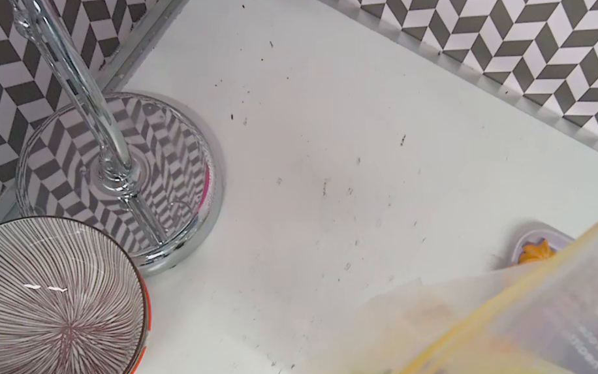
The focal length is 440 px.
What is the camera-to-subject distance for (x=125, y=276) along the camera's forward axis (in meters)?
0.284

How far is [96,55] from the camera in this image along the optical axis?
0.444m

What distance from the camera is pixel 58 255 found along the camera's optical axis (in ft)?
0.944

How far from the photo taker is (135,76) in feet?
1.455

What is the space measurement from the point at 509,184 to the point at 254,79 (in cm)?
27.4

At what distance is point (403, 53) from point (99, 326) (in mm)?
383

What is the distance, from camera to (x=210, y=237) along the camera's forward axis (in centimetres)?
37.6

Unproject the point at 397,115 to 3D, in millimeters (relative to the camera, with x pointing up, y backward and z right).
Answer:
(64, -451, 101)

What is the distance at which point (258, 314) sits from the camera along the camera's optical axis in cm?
35.0

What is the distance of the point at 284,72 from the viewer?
466 millimetres

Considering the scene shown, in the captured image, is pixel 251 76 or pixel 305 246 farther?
pixel 251 76

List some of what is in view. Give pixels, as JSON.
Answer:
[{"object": "resealable bag", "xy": [512, 362]}]

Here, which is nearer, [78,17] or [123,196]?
[123,196]

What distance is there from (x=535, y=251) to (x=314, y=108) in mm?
251

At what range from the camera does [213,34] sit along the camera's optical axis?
47.9cm

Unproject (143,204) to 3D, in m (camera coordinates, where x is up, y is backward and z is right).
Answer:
(-0.016, -0.356, -0.122)

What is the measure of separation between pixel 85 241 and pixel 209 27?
0.899 ft

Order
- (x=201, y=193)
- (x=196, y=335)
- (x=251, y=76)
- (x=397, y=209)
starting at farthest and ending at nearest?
(x=251, y=76) > (x=397, y=209) > (x=201, y=193) > (x=196, y=335)
